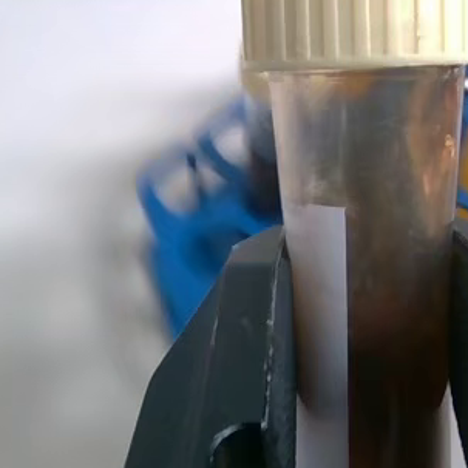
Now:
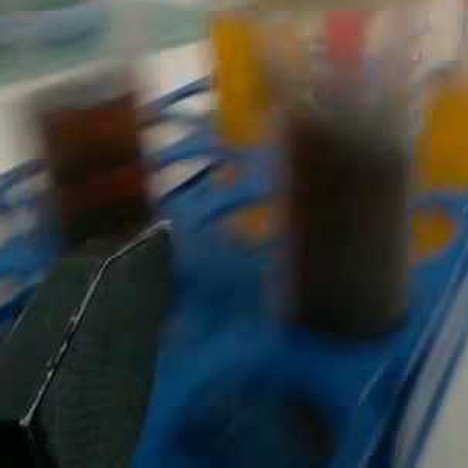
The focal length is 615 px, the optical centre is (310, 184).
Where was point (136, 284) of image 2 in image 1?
on the gripper
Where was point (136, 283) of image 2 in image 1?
on the gripper
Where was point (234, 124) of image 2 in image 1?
hidden
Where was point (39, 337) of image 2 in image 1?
on the gripper
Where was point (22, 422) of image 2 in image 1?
on the gripper
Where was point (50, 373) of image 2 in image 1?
on the gripper
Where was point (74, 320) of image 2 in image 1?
on the gripper
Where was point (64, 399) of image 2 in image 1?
on the gripper
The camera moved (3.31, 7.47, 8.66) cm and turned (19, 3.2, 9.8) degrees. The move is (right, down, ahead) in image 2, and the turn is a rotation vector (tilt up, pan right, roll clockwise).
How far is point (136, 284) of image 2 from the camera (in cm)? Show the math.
Same point in image 1: it moves with the camera, so can't triangulate
Estimated depth ~ 8.4 cm
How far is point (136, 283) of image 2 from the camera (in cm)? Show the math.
Same point in image 1: it moves with the camera, so can't triangulate
Estimated depth ~ 8.4 cm
